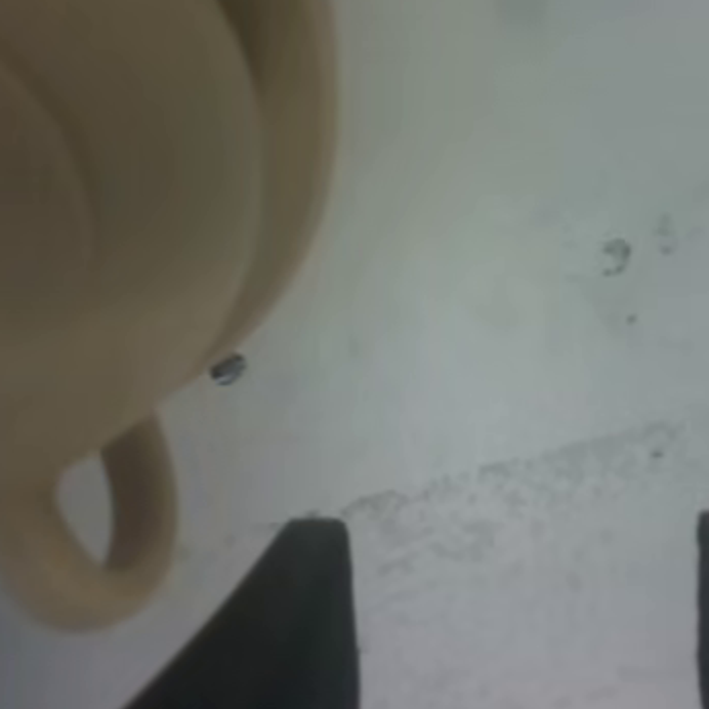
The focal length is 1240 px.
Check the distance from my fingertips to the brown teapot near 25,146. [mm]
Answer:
71
